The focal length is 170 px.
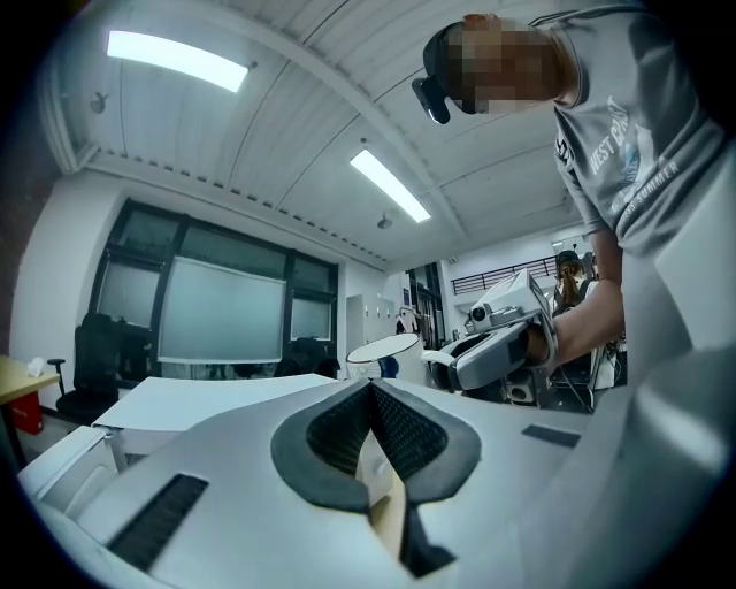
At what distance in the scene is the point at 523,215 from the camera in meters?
2.260

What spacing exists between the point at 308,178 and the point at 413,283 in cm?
397.8

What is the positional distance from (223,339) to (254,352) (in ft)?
1.515

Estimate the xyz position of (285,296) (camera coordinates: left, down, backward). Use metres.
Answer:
(1.322, 0.018, -2.564)

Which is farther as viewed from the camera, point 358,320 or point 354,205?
point 358,320

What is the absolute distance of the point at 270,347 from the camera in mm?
2309

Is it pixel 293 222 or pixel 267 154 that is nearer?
pixel 267 154

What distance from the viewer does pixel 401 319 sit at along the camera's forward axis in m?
3.865

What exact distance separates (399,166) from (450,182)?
0.704m

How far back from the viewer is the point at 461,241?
9.873ft

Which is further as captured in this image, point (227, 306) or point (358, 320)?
point (358, 320)

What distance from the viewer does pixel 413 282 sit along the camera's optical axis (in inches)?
198.99

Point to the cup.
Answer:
(385, 354)

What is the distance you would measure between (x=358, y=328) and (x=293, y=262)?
1.541m

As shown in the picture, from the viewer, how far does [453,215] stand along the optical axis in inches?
88.59

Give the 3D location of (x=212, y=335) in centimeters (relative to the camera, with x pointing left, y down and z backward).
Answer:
(200.3, 51.1, -173.0)

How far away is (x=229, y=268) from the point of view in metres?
2.003

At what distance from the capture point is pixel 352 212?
2436mm
